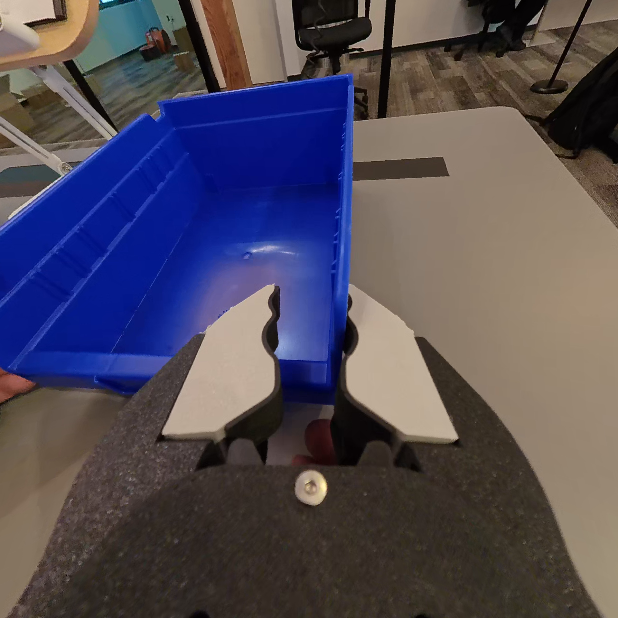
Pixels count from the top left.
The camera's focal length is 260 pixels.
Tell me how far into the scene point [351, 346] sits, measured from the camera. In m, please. Its depth is about 0.093 m.
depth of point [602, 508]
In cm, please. Roughly 12.4 cm from the viewpoint.
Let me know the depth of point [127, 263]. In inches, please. Approximately 9.1 in.
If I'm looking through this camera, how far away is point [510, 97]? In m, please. It's roughly 2.100 m from the lens.
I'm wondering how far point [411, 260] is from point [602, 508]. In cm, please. Approximately 18.4 cm.
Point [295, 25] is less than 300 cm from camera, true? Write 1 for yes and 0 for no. 1
